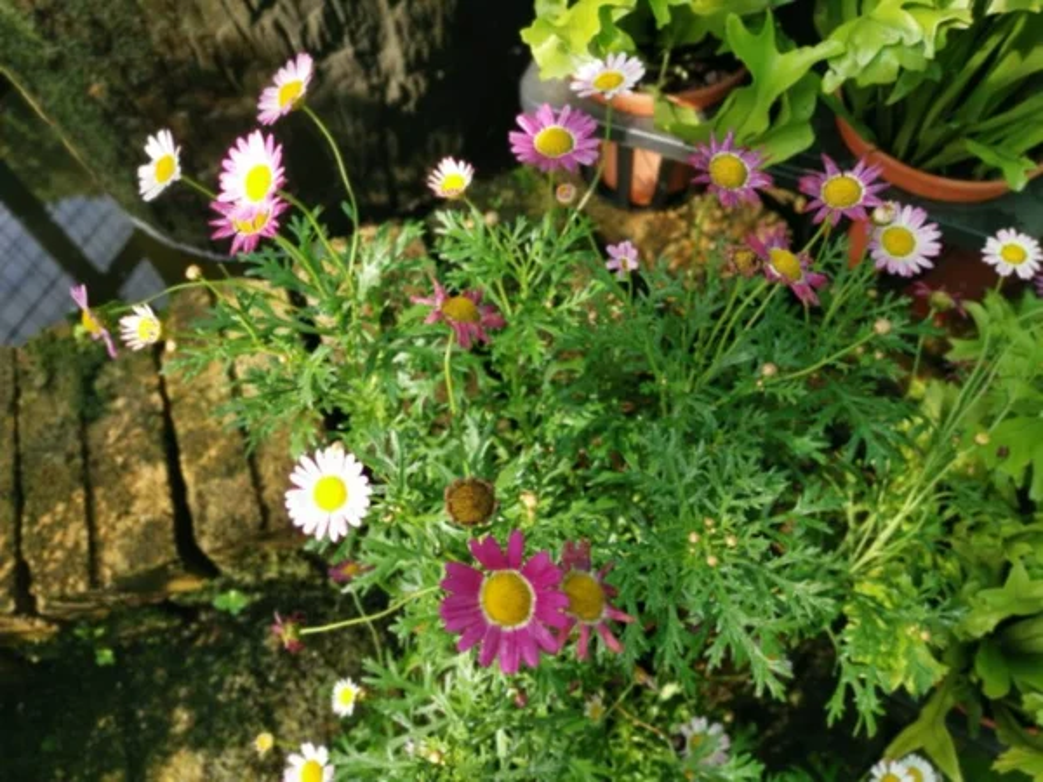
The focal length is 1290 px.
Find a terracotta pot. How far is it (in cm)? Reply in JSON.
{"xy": [649, 159], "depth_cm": 83.7}
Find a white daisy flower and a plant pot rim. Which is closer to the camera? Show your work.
White daisy flower: at (329, 494), depth ≈ 56.1 cm
Plant pot rim: at (678, 98), depth ≈ 77.8 cm
Comparison: 56.1 < 77.8
Answer: white daisy flower
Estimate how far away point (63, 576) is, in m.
0.747
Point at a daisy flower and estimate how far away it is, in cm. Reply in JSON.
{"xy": [504, 603], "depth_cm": 50.4}
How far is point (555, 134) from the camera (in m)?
0.612
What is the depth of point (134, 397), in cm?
79.0
